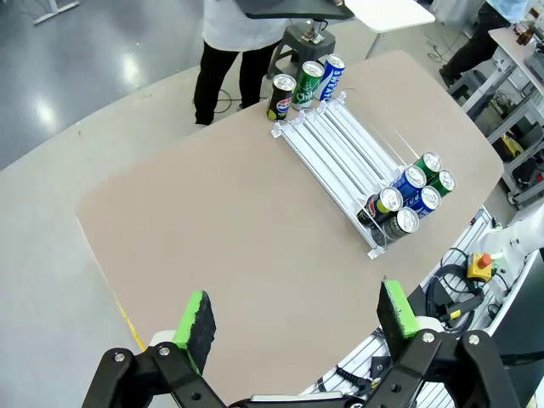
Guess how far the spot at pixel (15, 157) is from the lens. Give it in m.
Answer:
Somewhere near 1.455 metres.
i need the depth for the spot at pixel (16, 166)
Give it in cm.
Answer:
Roughly 142.6 centimetres.
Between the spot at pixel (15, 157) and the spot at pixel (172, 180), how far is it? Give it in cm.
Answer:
Looks like 164.9 centimetres.
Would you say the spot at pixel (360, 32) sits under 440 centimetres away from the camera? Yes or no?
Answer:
yes
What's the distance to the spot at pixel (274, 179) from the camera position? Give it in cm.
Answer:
Roughly 68.2 centimetres from the viewpoint.
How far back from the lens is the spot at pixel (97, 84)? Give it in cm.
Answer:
It's 174.7 centimetres away.
